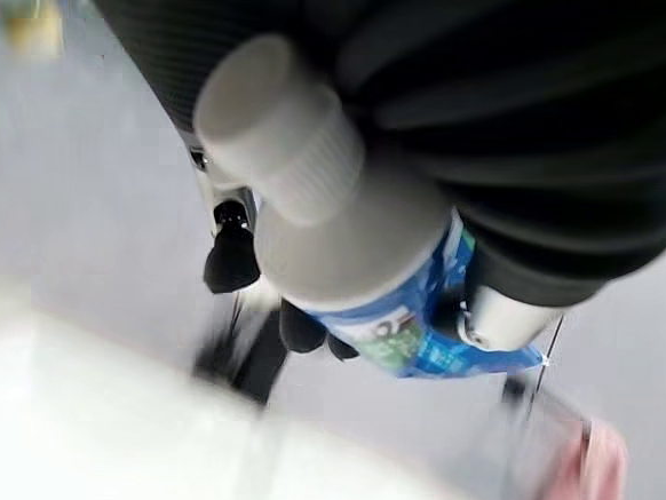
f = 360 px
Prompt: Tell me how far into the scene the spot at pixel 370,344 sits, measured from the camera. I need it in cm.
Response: Roughly 10.1 centimeters from the viewpoint.

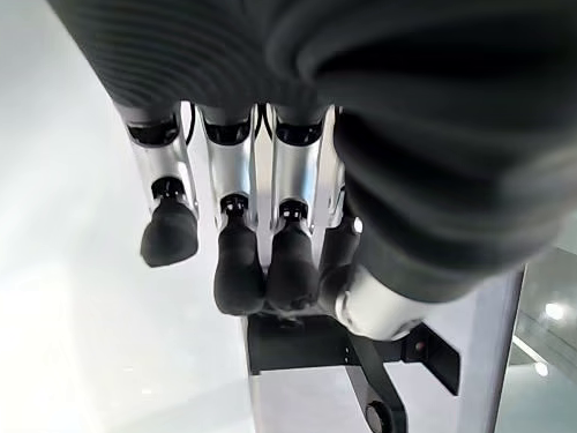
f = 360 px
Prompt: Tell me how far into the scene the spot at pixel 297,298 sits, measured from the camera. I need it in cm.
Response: Roughly 12.6 centimeters from the viewpoint.

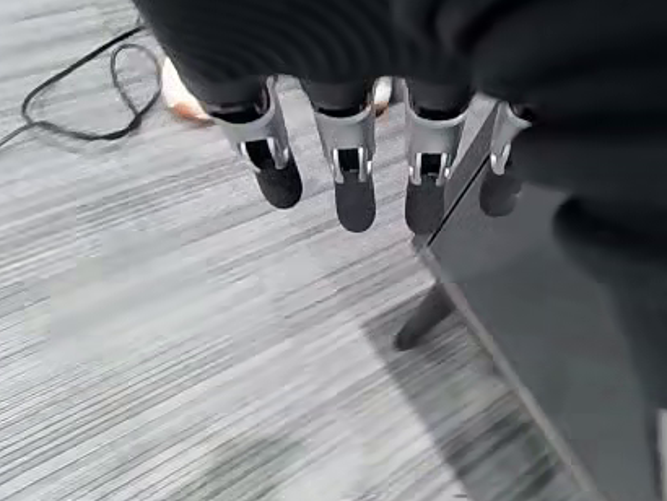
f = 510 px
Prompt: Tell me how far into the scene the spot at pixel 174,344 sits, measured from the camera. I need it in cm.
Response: Roughly 63.5 centimeters from the viewpoint.

